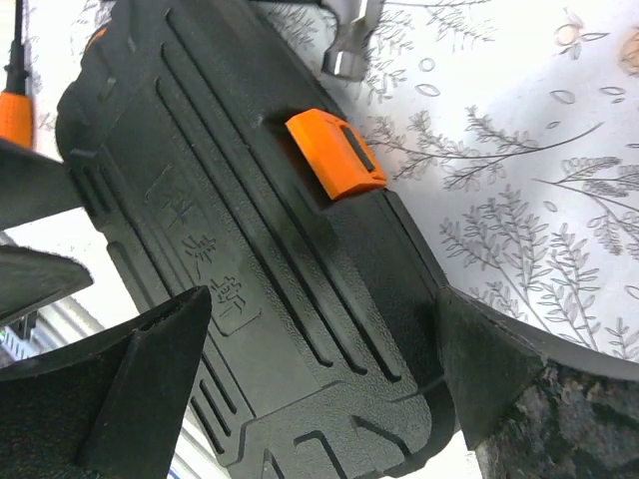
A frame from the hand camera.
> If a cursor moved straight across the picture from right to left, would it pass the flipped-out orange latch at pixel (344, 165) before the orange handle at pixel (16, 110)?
yes
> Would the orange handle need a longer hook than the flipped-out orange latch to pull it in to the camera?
yes
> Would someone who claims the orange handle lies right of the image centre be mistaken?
yes
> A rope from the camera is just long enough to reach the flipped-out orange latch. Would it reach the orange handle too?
no
